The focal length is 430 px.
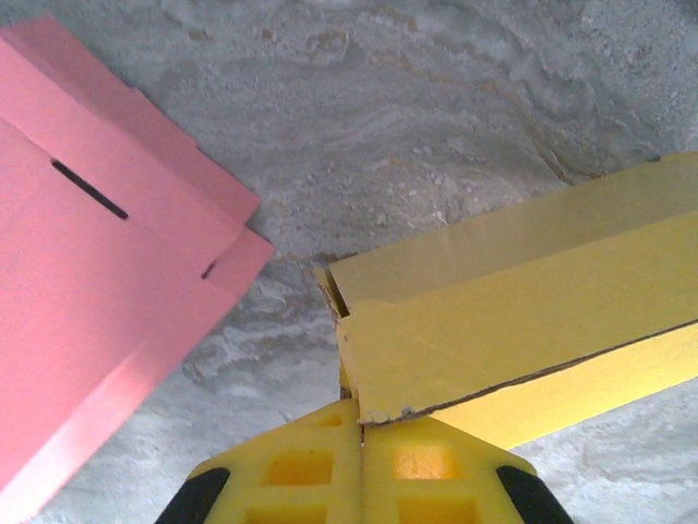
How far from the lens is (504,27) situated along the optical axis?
0.720 ft

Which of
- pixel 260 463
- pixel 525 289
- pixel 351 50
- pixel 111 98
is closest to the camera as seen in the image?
pixel 260 463

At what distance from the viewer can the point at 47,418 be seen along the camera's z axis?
0.23 metres

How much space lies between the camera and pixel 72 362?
22.4 cm

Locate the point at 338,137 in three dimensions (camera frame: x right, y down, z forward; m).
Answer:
(-0.008, -0.067, 0.228)

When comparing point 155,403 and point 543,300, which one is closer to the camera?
point 543,300

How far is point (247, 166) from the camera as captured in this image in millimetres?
228

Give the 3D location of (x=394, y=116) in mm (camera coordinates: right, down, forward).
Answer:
(21, -78, 227)

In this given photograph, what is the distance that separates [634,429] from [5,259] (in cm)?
38.1

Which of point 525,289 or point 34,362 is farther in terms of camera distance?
point 34,362

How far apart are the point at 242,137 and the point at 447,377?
0.19 m

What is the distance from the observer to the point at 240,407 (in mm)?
262

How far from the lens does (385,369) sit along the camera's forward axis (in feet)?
0.25

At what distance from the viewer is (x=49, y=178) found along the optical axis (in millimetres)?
194

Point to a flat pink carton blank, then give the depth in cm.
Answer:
(88,274), 21.1 cm

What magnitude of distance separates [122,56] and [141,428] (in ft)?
0.69

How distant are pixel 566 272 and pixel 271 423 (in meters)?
0.22

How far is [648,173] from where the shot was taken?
0.729 ft
